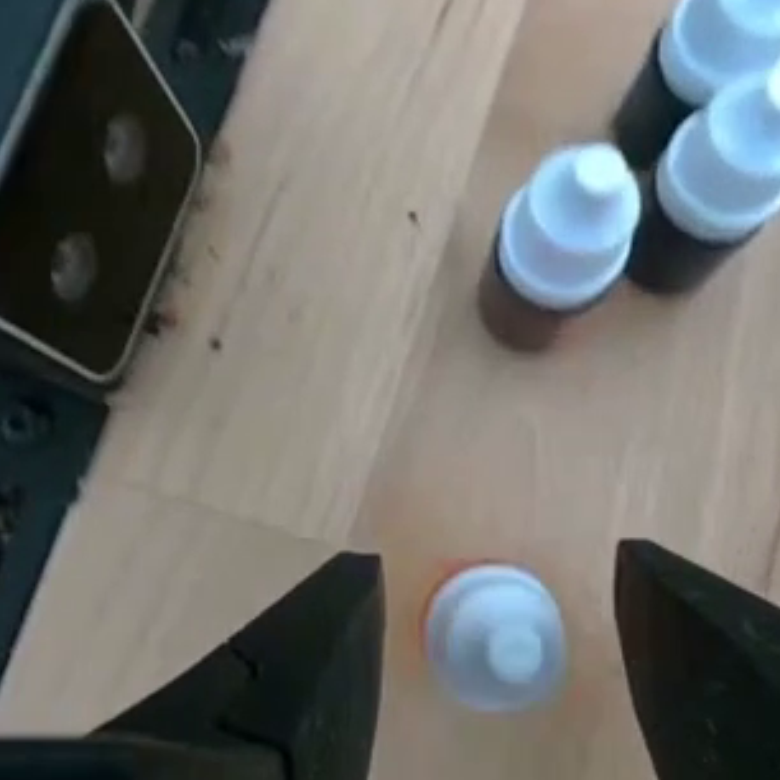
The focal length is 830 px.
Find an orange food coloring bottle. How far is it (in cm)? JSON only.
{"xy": [490, 641], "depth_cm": 10.2}
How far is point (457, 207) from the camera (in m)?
0.145
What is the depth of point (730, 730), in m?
0.076
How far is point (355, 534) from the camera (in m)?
0.135
